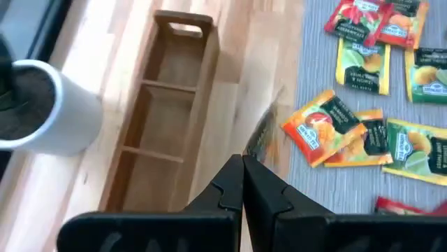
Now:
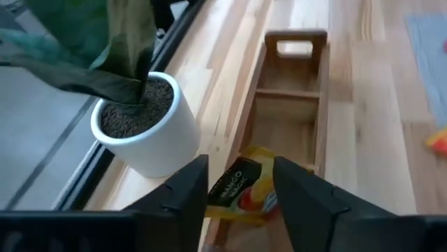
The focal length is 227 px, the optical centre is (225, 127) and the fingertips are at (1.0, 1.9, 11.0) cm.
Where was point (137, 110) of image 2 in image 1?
[19, 110]
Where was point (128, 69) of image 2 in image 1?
out of view
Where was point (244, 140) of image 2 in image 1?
[133, 127]
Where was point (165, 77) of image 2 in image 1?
[44, 66]
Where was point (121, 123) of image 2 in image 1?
[5, 124]
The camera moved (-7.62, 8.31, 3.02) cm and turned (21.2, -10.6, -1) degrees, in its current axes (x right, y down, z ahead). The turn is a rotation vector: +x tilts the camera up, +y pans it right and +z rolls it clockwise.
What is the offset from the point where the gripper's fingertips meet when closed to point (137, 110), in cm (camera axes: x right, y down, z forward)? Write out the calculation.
Same point in image 1: (19, 110)
Lens distortion: small
Corrected for the turn = (19, 110) rotated by (-21.2, 10.6, 1) degrees = (79, 190)
Parallax in y = 190 - 110 = 80 px
Pixels from centre = 190 - 127 = 63 px
Depth = (focal length × move down - pixels from centre × move ahead) / parallax = (227 × 8.31 - 63 × 3.02) / 80 = (1886.37 - 190.26) / 80 = 1696.11 / 80 = 21.2 cm
Right of the camera = (x - centre x) × depth / focal length = (137 - 225) × 21.2 / 227 = -8.2 cm
Down from the camera = (y - centre y) × depth / focal length = (110 - 127) × 21.2 / 227 = -1.6 cm
From the fingertips = (right, down, depth) - fingertips = (-8.2, -1.6, 21.2) - (1.0, 1.9, 11.0) = (-9.2, -3.5, 10.2) cm
Between the fingers? no
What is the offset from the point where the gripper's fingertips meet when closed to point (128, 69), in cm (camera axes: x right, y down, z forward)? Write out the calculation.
Same point in image 1: out of view, so can't triangulate
Estimated depth ≈ 16.9 cm
Right of the camera = (x - centre x) × depth / focal length = (128 - 225) × 16.9 / 227 = -7.2 cm
Down from the camera = (y - centre y) × depth / focal length = (69 - 127) × 16.9 / 227 = -4.3 cm
From the fingertips = (right, down, depth) - fingertips = (-7.2, -4.3, 16.9) - (1.0, 1.9, 11.0) = (-8.2, -6.2, 5.9) cm
Between the fingers? no
